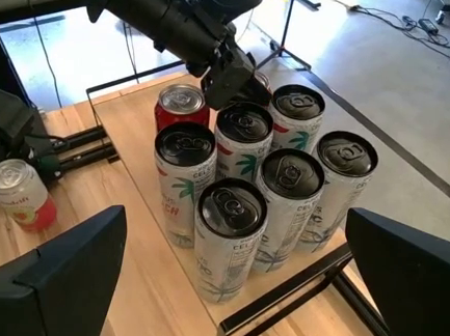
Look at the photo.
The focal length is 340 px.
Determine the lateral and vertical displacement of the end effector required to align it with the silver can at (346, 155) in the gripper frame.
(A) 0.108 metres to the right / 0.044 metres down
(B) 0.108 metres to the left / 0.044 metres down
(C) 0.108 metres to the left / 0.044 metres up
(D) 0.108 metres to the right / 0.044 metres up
(A)

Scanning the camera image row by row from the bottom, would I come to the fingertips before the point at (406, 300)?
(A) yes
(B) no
(B)

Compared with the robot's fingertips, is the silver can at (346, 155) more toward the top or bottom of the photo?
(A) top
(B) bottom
(A)

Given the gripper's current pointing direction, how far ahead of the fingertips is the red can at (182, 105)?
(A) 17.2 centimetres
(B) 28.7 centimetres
(B)

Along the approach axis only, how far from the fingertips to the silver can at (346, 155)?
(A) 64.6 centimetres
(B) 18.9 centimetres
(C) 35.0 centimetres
(B)

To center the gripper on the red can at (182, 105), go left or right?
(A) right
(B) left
(B)

